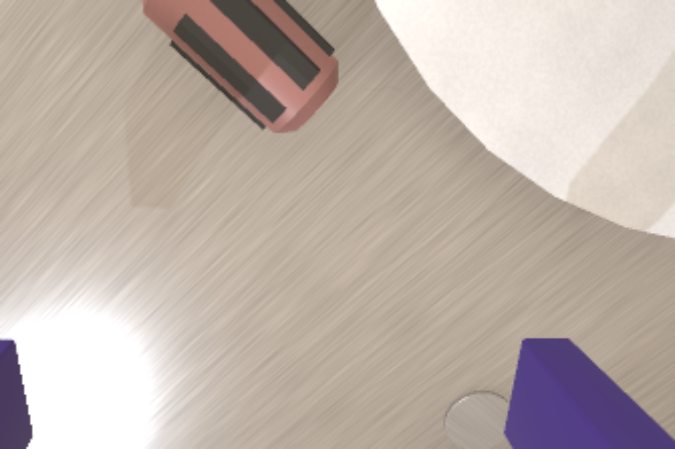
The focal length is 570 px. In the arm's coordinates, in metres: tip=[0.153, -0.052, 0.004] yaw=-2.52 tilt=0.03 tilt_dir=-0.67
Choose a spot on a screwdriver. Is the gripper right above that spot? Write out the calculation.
Screwdriver: at (220, 15)
Spot straight below the gripper: (273, 298)
Error right in the image ≈ -0.010 m
Error up in the image ≈ 0.068 m
Image right, in the arm's axes = (cos(yaw), sin(yaw)) = (cos(-2.52), sin(-2.52)) = (-0.813, -0.582)
Image up, in the arm's axes = (-sin(yaw), cos(yaw)) = (0.582, -0.813)
Move = error right * image right + error up * image up = -0.010 * (-0.813, -0.582) + 0.068 * (0.582, -0.813) = (0.048, -0.049) m
Goal = tip + move = (0.153, -0.052) + (0.048, -0.049) = (0.201, -0.101) m
Distance to move = sqrt(0.048^2 + (-0.049)^2) = 0.069 m
Lined up (within 0.02 m)? 0.069 >= 0.02, so no
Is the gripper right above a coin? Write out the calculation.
Coin: at (476, 419)
Spot straight below the gripper: (273, 298)
Error right in the image ≈ 0.058 m
Error up in the image ≈ -0.037 m
Image right, in the arm's axes = (cos(yaw), sin(yaw)) = (cos(-2.52), sin(-2.52)) = (-0.813, -0.582)
Image up, in the arm's axes = (-sin(yaw), cos(yaw)) = (0.582, -0.813)
Move = error right * image right + error up * image up = 0.058 * (-0.813, -0.582) + (-0.037) * (0.582, -0.813) = (-0.069, -0.004) m
Goal = tip + move = (0.153, -0.052) + (-0.069, -0.004) = (0.084, -0.056) m
Distance to move = sqrt((-0.069)^2 + (-0.004)^2) = 0.069 m
Lined up (within 0.02 m)? 0.069 >= 0.02, so no
